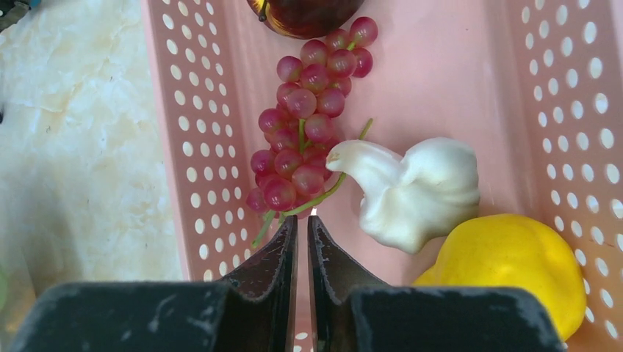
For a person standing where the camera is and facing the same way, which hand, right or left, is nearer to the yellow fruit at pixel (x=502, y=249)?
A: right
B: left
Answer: A
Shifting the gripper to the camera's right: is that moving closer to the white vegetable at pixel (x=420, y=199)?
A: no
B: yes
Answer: B
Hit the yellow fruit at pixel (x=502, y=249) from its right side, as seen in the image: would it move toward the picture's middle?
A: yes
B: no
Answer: A
